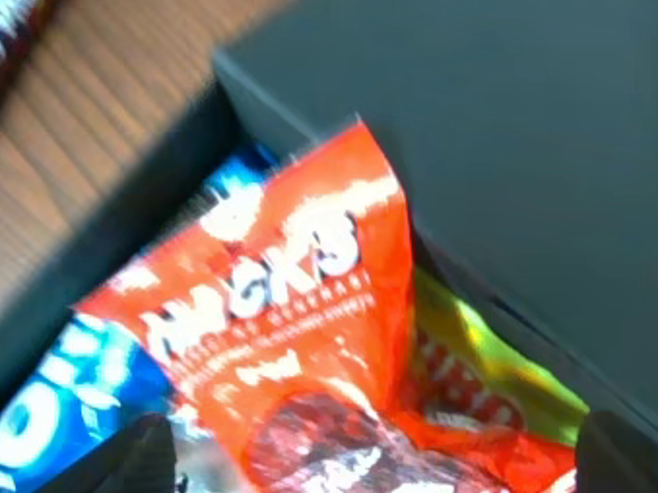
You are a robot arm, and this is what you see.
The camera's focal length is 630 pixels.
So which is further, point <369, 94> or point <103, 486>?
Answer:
point <369, 94>
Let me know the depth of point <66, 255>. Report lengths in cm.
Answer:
~20.6 centimeters
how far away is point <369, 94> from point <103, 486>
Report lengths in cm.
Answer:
~16.6 centimeters
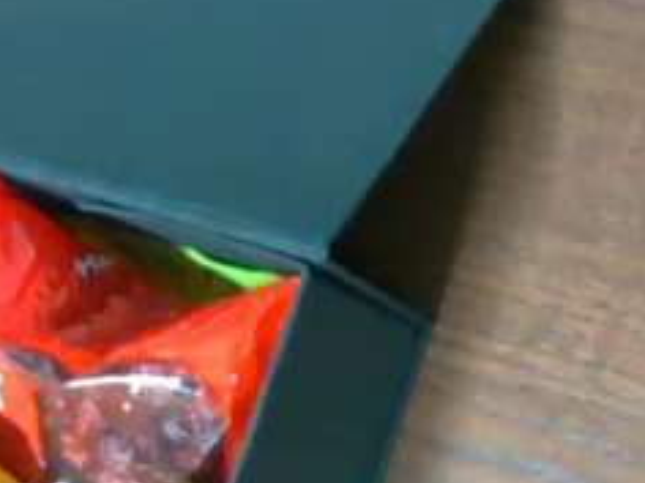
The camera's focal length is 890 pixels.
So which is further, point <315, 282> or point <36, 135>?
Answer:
point <36, 135>
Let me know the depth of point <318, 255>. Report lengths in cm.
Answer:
~22.2 centimeters
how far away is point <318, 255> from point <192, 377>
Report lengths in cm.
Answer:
~4.9 centimeters
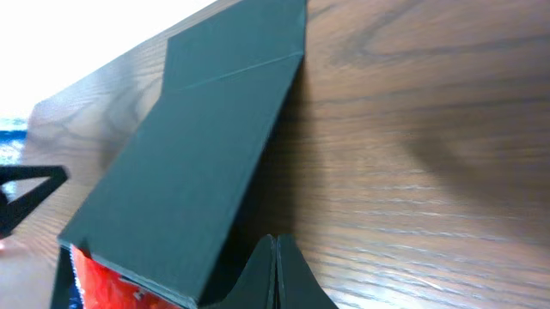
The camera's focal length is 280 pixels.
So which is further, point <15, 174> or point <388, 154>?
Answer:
point <15, 174>
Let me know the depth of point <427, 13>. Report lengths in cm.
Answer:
~16.2 centimeters
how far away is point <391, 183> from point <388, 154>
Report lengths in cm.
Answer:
~1.7 centimeters
